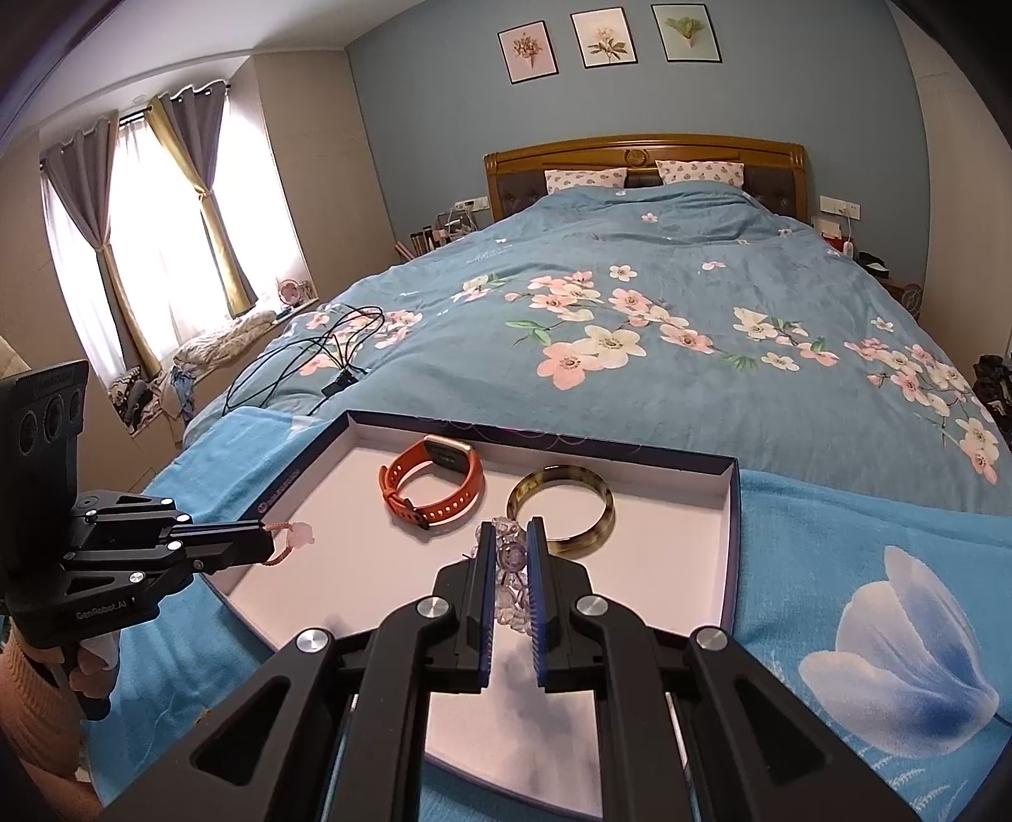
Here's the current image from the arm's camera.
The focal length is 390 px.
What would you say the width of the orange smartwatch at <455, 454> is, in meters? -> 0.066
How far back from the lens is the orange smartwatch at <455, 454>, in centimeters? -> 25.5
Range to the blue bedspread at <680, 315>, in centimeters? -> 60.6
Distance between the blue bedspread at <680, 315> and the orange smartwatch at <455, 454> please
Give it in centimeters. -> 53.4
